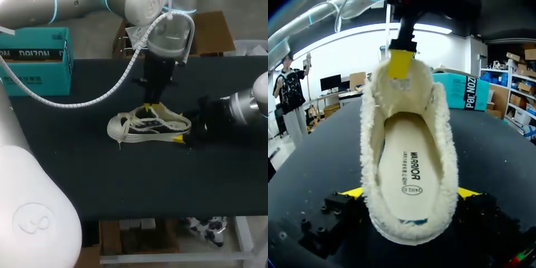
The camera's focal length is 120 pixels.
How far off is the point at (x=344, y=68) from whoever took this picture (cm)? about 261.7 centimetres
Say the depth of the point at (x=384, y=190). [cm] about 8.2 centimetres
please estimate depth for the insole at (x=410, y=167)
[cm] about 11.2 centimetres
Which is the closer of the two, the point at (x=487, y=116) or the point at (x=506, y=150)? the point at (x=506, y=150)
the depth at the point at (x=490, y=112) (cm)? about 145.1 centimetres
